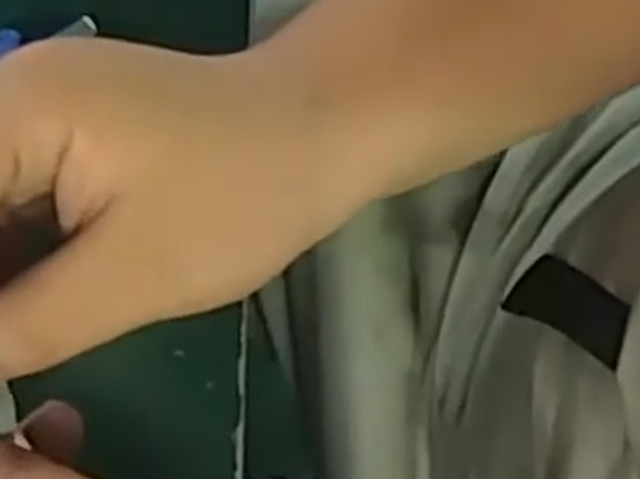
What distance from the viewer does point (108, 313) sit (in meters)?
0.245

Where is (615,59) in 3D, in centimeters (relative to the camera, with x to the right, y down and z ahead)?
(8.8, -5.4, 32.8)

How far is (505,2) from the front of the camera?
31.1 centimetres

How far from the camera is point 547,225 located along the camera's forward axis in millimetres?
428

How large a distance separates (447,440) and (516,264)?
7.4 cm

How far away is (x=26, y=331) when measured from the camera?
237 millimetres

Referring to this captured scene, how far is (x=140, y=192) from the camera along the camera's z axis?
0.797ft

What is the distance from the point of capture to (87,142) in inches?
9.50

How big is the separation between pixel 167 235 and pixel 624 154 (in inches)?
8.99

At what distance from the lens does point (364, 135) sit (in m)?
0.284

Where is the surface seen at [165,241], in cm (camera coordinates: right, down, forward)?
(-3.7, 0.1, 25.0)

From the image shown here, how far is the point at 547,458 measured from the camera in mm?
339

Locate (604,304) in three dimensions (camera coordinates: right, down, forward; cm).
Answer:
(8.6, 2.0, 33.6)

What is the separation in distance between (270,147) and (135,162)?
0.037 metres

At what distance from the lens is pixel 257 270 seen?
269 mm
